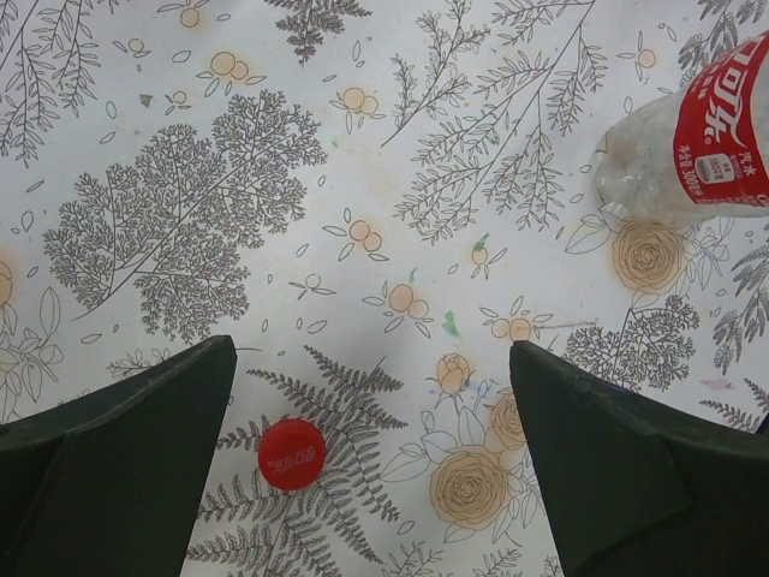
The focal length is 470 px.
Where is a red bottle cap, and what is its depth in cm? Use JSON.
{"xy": [292, 447], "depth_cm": 20.6}
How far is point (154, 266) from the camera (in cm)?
20.7
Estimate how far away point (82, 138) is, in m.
0.202
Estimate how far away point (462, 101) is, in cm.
22.3
